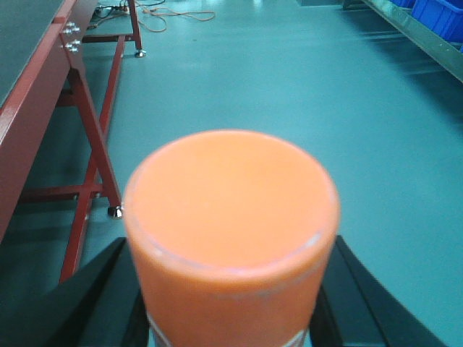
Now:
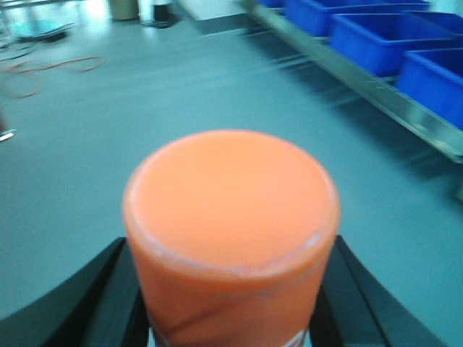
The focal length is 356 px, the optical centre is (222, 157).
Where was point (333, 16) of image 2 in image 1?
out of view
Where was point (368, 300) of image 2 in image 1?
on the gripper
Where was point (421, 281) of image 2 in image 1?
[389, 219]
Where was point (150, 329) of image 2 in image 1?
on the gripper
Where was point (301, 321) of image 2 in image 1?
on the gripper
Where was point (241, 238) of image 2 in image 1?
moved
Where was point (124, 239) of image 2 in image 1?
on the gripper
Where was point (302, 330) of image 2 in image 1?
on the gripper
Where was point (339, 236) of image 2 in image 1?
on the gripper
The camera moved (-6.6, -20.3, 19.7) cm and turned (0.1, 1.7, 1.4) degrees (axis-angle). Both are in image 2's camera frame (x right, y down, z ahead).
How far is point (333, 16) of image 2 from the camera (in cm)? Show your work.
In image 1: out of view, so can't triangulate
Depth by eye ≈ 164.3 cm
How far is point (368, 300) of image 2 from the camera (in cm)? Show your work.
In image 1: it moves with the camera, so can't triangulate
Depth by eye ≈ 8.2 cm
